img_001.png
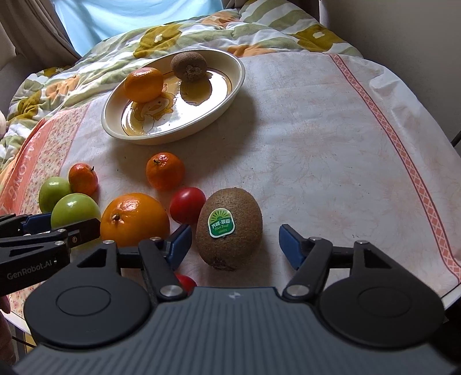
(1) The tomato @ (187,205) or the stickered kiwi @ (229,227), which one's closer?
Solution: the stickered kiwi
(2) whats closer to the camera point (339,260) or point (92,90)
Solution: point (339,260)
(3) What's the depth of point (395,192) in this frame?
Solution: 0.171 m
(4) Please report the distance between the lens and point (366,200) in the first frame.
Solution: 0.173 m
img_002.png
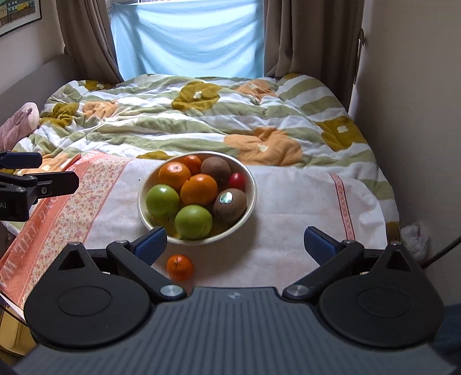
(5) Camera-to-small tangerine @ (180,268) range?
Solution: 0.259 m
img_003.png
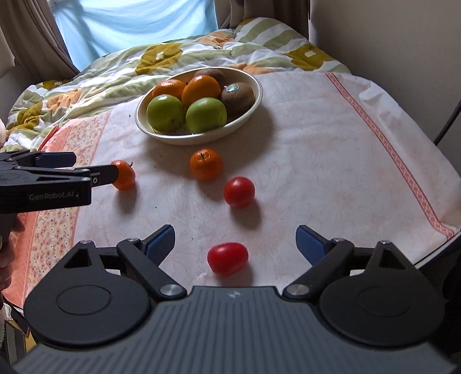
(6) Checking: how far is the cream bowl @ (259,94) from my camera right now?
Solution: 0.294 m
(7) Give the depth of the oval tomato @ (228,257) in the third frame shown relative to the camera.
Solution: 0.174 m
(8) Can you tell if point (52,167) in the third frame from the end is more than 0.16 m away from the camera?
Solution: yes
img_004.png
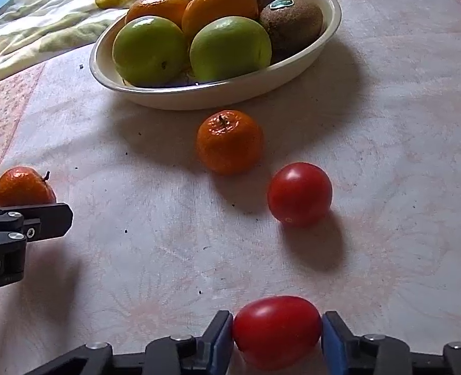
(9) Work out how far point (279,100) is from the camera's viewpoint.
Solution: 0.260 m
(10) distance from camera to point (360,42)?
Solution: 0.294 m
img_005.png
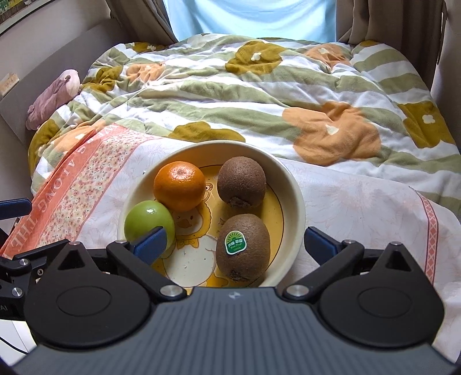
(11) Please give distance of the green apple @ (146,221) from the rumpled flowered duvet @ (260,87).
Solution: 0.654 m
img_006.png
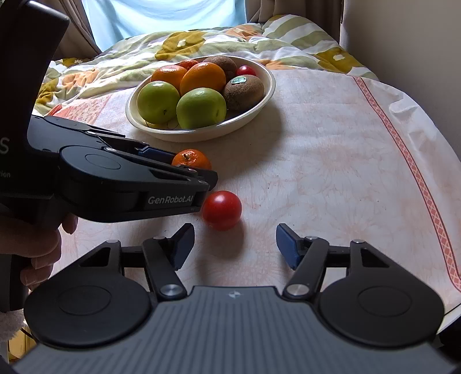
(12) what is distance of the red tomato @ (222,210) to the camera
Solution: 0.163 m
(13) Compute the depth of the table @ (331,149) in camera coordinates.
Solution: 0.222 m
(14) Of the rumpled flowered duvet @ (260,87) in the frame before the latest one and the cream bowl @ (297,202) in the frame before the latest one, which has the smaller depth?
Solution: the cream bowl
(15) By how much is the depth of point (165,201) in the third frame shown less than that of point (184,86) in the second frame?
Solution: 0.822 m
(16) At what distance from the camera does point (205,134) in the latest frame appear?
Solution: 0.215 m
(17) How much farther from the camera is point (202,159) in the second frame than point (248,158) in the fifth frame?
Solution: 0.185 m
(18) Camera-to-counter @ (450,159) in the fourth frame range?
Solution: 0.203 m
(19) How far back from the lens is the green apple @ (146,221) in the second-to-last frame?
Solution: 0.191 m
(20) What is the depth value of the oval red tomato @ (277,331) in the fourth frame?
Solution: 0.125 m
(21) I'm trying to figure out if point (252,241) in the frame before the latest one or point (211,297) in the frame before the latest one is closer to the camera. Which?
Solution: point (211,297) in the frame before the latest one
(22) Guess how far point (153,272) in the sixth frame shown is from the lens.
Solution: 0.066 m
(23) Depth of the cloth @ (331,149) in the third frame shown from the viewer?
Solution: 0.265 m
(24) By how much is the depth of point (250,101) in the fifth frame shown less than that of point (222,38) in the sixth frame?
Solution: 0.104 m
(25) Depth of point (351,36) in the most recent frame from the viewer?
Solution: 0.934 m
